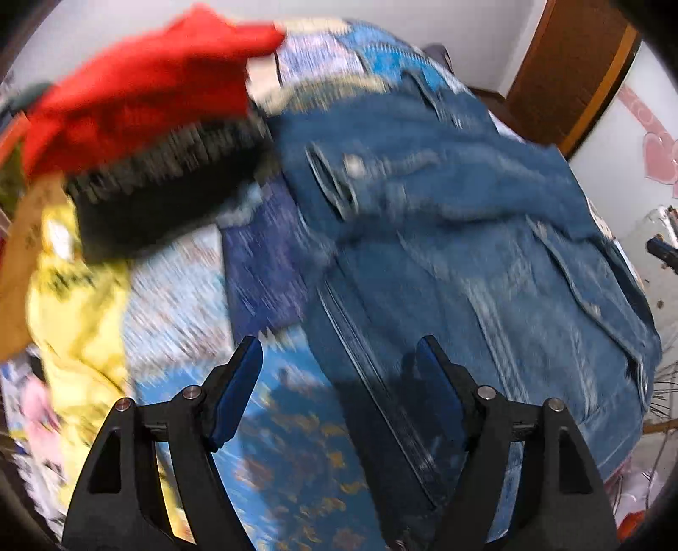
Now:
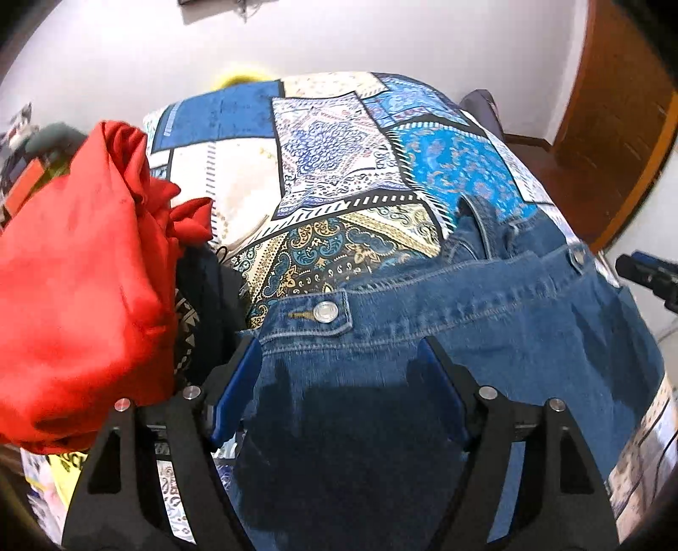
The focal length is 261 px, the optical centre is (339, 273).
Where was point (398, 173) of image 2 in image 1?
[362, 70]
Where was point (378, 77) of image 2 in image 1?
[345, 21]
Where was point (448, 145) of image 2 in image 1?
[397, 59]
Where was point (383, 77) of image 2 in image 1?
[349, 21]
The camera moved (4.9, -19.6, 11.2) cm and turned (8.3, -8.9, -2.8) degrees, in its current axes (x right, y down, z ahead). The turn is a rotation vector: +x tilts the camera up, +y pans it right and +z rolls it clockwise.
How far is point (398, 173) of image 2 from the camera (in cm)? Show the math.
In image 1: (362, 70)
Lens distortion: too large to triangulate
Depth ≈ 31.3 cm
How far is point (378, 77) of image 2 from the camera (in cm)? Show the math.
In image 1: (345, 21)
Lens distortion: too large to triangulate
Depth ≈ 44.5 cm
